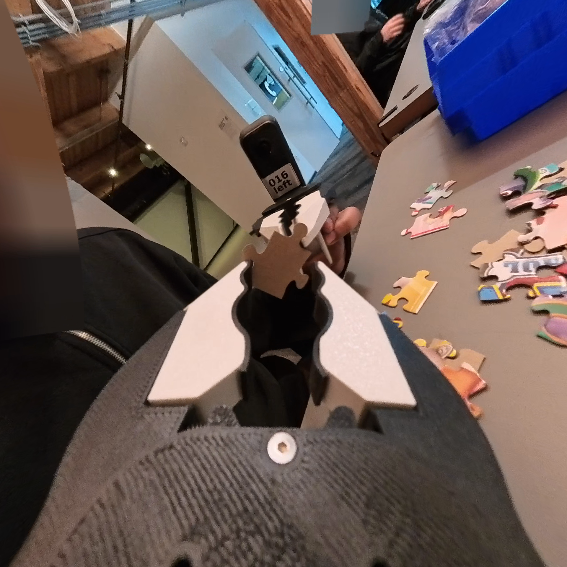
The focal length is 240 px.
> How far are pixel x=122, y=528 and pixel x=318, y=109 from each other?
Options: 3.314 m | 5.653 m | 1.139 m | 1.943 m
5.653 m
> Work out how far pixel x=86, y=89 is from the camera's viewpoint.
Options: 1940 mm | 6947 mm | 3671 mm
3671 mm
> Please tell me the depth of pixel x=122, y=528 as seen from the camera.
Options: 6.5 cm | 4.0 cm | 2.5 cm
4.0 cm
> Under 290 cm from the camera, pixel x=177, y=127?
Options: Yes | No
No
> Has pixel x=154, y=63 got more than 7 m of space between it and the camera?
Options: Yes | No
No
